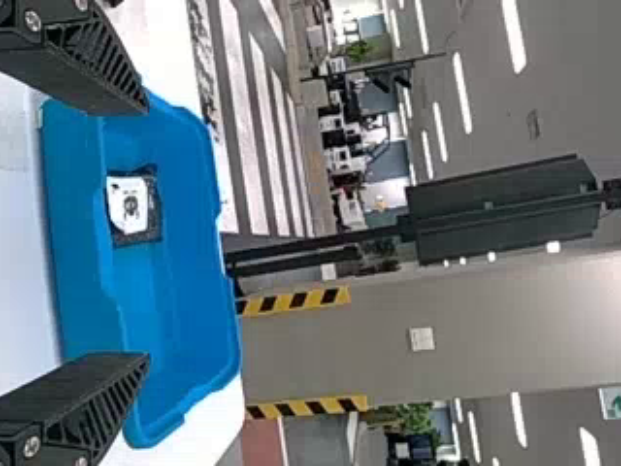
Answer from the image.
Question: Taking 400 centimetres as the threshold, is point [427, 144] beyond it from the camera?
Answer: yes

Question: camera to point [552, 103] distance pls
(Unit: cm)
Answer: approximately 379.5 centimetres

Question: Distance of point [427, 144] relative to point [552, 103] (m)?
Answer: approximately 4.034 metres

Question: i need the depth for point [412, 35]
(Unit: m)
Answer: approximately 7.785 metres

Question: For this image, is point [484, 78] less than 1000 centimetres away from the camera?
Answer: yes

